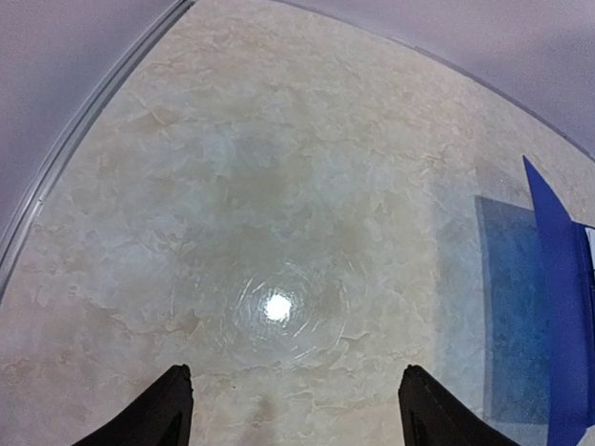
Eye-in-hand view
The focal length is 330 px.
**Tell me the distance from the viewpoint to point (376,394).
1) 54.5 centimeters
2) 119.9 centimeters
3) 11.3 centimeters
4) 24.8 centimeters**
4)

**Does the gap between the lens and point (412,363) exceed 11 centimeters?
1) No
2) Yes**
2)

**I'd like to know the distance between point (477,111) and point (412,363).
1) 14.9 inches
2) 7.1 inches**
1)

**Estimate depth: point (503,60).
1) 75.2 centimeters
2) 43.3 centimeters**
2)

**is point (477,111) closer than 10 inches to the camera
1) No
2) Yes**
1)

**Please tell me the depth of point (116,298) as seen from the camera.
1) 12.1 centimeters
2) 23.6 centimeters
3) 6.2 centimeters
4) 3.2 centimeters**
2)

